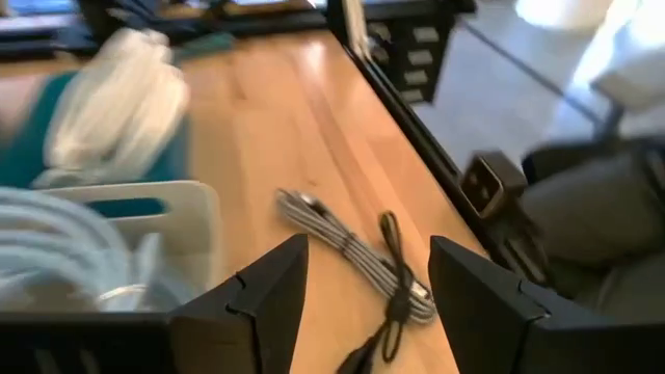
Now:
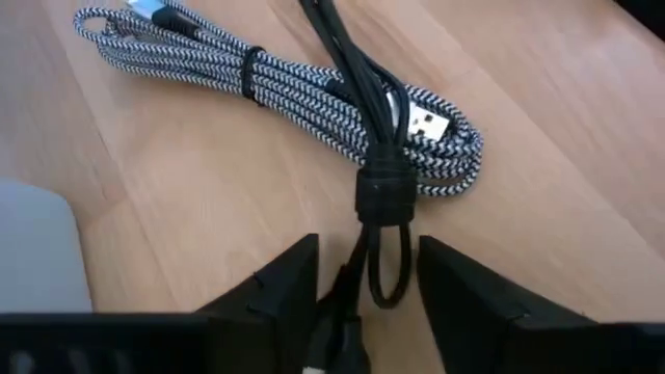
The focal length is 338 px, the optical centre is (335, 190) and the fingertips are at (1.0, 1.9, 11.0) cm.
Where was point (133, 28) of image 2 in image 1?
[297, 203]
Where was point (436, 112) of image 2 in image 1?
[423, 287]
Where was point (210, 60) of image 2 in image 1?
[331, 230]
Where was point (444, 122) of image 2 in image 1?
[425, 292]
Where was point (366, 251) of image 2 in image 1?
[385, 330]
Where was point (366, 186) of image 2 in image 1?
[392, 303]
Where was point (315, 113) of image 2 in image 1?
[373, 270]
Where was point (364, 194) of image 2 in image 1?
[390, 306]
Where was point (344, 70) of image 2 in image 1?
[394, 258]
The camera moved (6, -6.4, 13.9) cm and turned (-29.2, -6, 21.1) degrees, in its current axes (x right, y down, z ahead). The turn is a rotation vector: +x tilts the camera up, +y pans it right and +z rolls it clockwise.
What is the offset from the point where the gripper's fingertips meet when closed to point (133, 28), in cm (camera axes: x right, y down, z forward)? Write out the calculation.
Same point in image 1: (297, 203)
Lens distortion: small
Corrected for the turn = (297, 203) rotated by (29.2, 6, -21.1) degrees = (304, 31)
Disparity in x = 304 - 133 = 171 px
Pixels from centre = 304 - 335 = -31 px
Depth = (focal length * move right - pixels from centre * move ahead) / disparity = (338 * 6 - (-31) * 13.9) / 171 = (2028 - (-430.9)) / 171 = 2458.9 / 171 = 14.4 cm
Right of the camera ~ -8.8 cm
Down from the camera ~ -7.0 cm
Offset = (right, down, depth) - fingertips = (-8.8, -7.0, 14.4) - (1.0, 1.9, 11.0) = (-9.8, -8.9, 3.4) cm
Is that point where the fingertips would close? no
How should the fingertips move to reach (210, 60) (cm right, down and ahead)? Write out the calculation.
Same point in image 1: (331, 230)
Lens distortion: small
Corrected for the turn = (331, 230) rotated by (29.2, 6, -21.1) degrees = (350, 46)
Disparity in x = 350 - 210 = 140 px
Pixels from centre = 350 - 335 = 15 px
Depth = (focal length * move right - pixels from centre * move ahead) / disparity = (338 * 6 - 15 * 13.9) / 140 = (2028 - 208.5) / 140 = 1819.5 / 140 = 13.0 cm
Right of the camera = (x - centre x) * depth / focal length = (210 - 335) * 13.0 / 338 = -4.8 cm
Down from the camera = (y - centre y) * depth / focal length = (60 - 190) * 13.0 / 338 = -5.0 cm
Offset = (right, down, depth) - fingertips = (-4.8, -5.0, 13.0) - (1.0, 1.9, 11.0) = (-5.8, -6.9, 2.0) cm
Is that point where the fingertips would close? no
